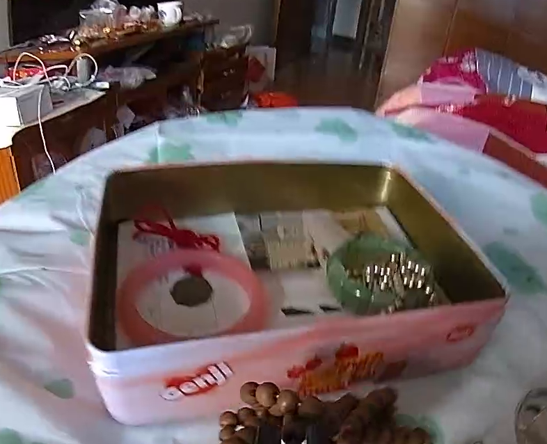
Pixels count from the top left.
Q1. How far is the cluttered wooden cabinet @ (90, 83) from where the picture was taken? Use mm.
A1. Approximately 1216 mm.

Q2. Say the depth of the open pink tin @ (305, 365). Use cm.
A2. That's 16.4 cm.

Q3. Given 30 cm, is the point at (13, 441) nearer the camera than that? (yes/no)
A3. yes

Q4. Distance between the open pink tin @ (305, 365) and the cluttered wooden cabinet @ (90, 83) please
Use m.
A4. Around 1.306 m.

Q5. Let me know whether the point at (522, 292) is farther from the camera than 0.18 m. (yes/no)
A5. yes

